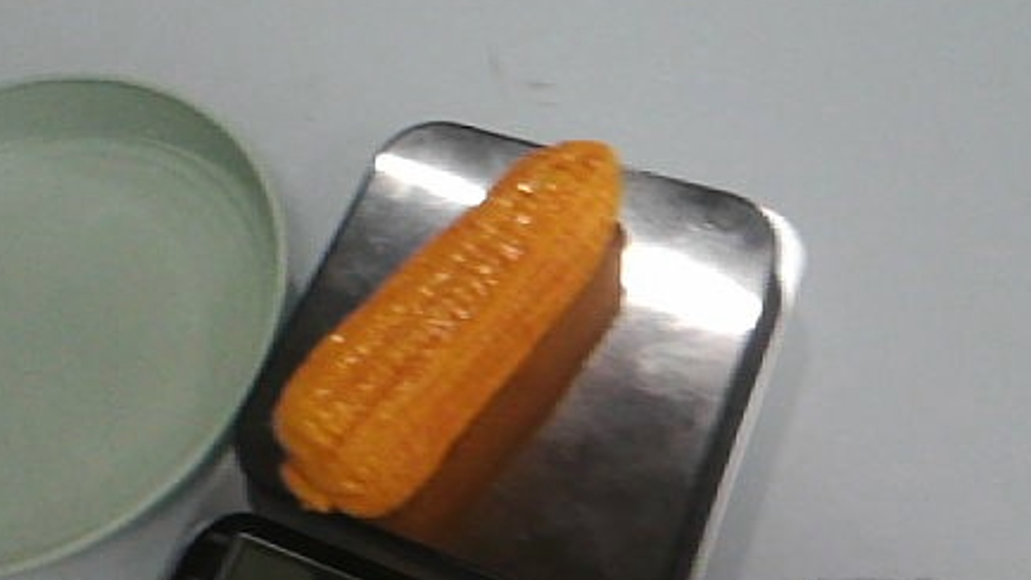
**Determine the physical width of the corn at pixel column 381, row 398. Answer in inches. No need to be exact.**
2 in

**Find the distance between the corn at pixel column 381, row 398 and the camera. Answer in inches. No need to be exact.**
12 in

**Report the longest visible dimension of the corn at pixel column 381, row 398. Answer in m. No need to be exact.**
0.13 m

